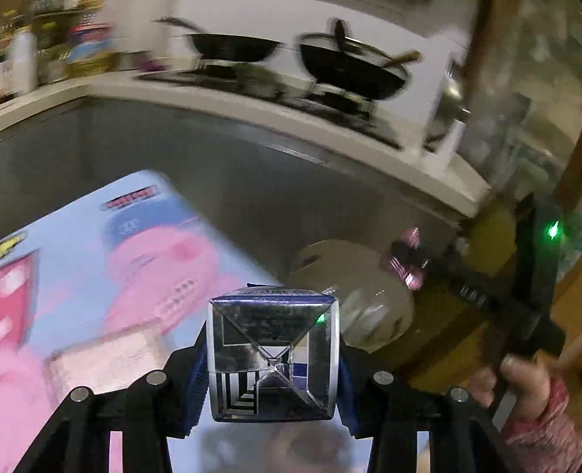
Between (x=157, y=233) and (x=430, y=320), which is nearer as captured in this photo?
(x=157, y=233)

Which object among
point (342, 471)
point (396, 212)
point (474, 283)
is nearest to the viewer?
point (474, 283)

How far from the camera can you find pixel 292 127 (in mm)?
537

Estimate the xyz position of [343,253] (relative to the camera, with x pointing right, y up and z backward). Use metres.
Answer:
(0.100, -0.032, -0.505)

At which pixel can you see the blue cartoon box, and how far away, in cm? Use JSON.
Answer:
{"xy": [66, 288], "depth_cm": 22.7}

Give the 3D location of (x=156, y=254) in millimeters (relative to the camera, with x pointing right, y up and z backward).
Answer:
(-169, -21, -310)

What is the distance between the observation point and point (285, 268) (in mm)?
772

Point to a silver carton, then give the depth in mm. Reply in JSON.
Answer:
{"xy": [273, 351], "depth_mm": 83}

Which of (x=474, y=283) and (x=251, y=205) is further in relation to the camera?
(x=251, y=205)

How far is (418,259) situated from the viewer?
19.6 cm

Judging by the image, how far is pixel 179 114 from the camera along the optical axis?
58.4cm

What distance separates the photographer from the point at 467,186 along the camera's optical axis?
56.1 cm

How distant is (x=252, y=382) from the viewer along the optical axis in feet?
0.262

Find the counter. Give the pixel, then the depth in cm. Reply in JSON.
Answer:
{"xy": [316, 122], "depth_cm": 53.7}

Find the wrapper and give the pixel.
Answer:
(413, 277)

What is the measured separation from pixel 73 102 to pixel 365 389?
0.955 m

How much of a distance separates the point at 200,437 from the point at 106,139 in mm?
855

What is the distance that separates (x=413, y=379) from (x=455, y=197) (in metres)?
0.446

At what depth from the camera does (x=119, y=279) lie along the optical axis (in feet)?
0.869

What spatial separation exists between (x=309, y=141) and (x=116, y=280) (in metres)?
0.451

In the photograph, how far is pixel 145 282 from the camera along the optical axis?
10.86 inches
